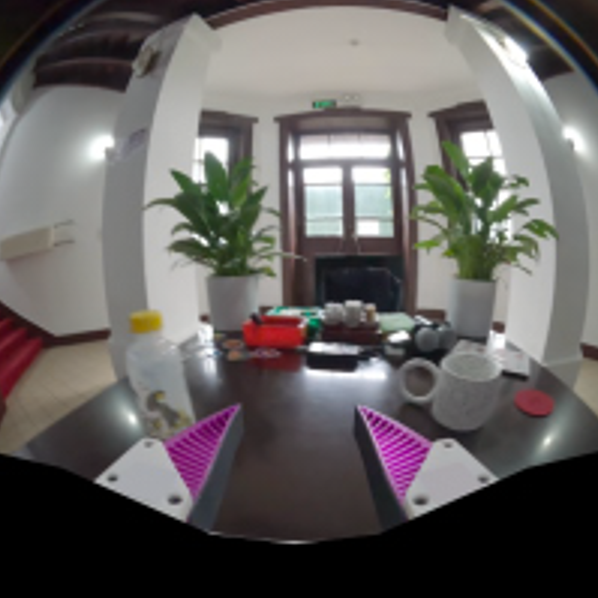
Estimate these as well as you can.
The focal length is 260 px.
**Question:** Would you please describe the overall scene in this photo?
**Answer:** A gripper with two purple-ribbed fingers reaches over a dark, glossy table holding a yellow-capped bottle, a speckled mug and an assortment of smaller items. Behind the table are two leafy plants in white pots, with dark-framed glass doors between them. The room has white walls, and red steps are visible on the left.

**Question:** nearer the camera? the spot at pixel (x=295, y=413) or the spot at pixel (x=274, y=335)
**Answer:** the spot at pixel (x=295, y=413)

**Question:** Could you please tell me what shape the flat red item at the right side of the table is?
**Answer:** Round, like a disc

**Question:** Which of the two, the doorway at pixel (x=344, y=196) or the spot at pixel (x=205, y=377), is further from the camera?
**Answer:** the doorway at pixel (x=344, y=196)

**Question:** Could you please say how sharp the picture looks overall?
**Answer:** Rather soft and low-resolution

